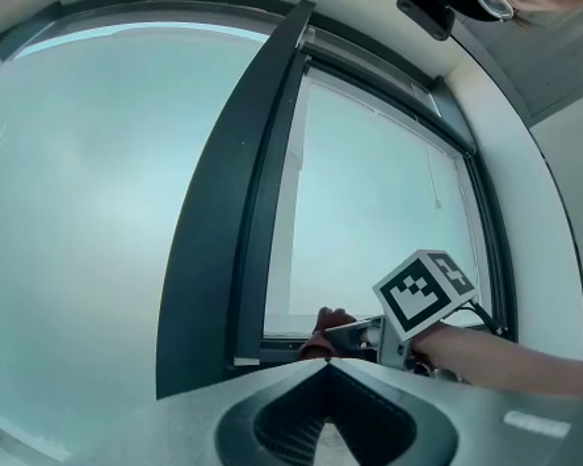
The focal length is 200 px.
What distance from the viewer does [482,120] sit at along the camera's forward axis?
67.1cm

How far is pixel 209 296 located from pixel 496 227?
3.054 ft

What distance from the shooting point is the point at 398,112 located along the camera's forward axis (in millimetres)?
599

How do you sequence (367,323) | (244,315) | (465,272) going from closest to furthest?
(367,323) → (244,315) → (465,272)

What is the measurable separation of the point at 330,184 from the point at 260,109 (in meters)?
0.218

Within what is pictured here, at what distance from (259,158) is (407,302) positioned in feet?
0.950

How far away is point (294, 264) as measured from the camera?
368mm

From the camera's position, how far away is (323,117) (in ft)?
1.757

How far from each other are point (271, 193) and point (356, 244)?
223 millimetres

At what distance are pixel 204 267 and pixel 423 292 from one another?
0.228 m

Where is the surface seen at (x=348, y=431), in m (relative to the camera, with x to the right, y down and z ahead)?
(0.026, 0.101, 0.068)

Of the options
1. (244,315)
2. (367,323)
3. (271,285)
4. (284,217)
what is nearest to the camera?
(367,323)

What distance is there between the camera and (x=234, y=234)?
0.242 m

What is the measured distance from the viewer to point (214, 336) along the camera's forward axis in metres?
0.195

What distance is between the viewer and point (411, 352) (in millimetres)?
150

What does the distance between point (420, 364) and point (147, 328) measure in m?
0.381

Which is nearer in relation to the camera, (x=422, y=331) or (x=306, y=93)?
(x=422, y=331)

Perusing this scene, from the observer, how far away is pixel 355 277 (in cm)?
39.1

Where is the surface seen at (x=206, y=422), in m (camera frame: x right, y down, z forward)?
(-0.031, 0.060, 0.047)

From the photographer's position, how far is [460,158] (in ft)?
2.277

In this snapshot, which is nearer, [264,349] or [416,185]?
[264,349]

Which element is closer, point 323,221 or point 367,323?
point 367,323

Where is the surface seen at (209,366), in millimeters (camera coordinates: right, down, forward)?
(-94, 140, 181)
